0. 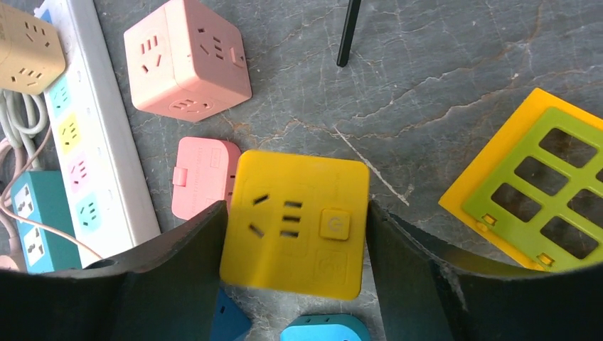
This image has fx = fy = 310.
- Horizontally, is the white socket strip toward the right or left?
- left
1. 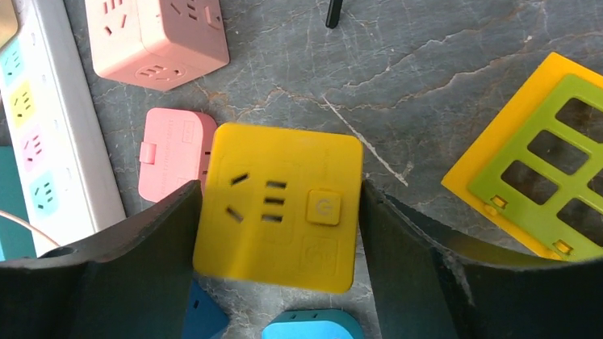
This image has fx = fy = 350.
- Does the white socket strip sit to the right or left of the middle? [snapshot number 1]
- left
